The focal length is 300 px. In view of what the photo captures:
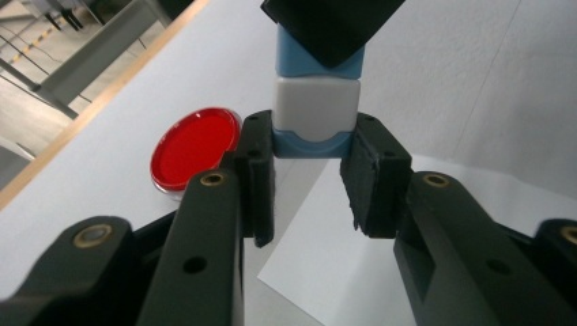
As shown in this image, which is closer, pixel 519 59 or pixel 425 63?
pixel 519 59

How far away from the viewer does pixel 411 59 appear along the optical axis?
222 mm

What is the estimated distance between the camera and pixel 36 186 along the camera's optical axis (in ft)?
1.061

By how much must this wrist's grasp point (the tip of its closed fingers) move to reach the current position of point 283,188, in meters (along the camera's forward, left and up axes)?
(0.091, 0.008, -0.021)

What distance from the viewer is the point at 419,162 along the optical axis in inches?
6.78

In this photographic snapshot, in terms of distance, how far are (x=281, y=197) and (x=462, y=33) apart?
0.180 metres

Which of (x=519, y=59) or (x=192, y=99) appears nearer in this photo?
(x=519, y=59)

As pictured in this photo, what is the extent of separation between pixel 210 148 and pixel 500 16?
0.756ft

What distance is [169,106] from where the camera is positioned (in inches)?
12.34

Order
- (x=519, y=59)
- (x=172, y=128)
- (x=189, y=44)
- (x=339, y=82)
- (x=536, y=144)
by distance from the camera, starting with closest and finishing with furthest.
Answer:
1. (x=339, y=82)
2. (x=536, y=144)
3. (x=519, y=59)
4. (x=172, y=128)
5. (x=189, y=44)

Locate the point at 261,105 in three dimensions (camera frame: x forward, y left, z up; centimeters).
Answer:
(25.6, 2.3, 5.0)

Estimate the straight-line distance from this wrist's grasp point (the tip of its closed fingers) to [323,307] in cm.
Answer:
8.8

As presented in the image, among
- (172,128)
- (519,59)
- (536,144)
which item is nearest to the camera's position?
(536,144)

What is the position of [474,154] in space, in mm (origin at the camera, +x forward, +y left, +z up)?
(163, -103, 5)

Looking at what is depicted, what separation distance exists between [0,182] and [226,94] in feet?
5.075

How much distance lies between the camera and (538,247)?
6.3cm

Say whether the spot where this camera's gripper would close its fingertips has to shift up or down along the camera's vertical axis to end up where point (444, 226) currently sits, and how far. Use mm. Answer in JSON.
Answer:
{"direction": "down", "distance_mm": 18}

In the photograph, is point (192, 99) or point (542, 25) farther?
point (192, 99)

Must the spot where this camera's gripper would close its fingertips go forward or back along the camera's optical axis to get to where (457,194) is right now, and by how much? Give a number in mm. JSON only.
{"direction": "back", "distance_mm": 35}

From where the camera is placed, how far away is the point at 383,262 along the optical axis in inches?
5.89

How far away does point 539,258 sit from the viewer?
0.204 feet

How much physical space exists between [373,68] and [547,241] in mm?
193

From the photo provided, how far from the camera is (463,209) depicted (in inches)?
2.63

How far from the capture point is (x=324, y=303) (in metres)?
0.149

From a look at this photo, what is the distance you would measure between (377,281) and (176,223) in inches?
4.60

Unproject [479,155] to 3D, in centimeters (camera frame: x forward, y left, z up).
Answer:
(16.1, -10.5, 0.4)

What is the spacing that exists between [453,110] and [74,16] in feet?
12.936
